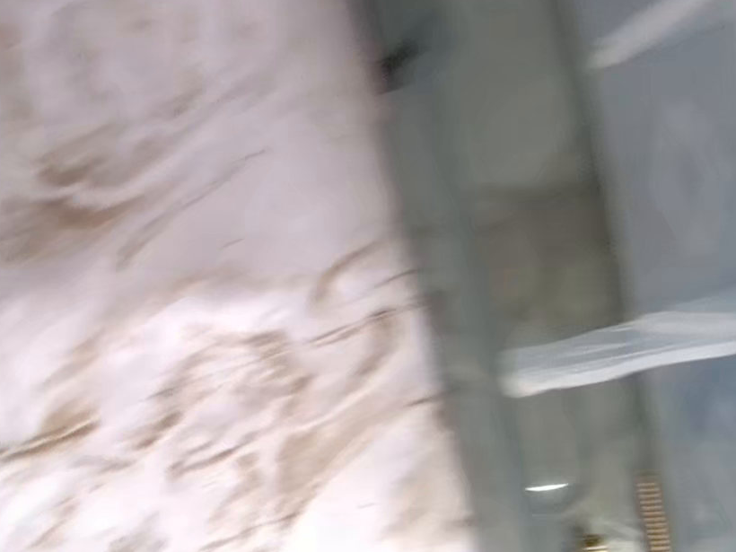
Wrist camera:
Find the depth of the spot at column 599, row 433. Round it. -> 8 inches
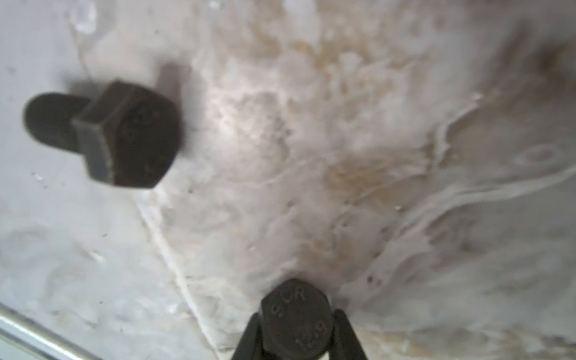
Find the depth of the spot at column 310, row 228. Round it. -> 3 inches
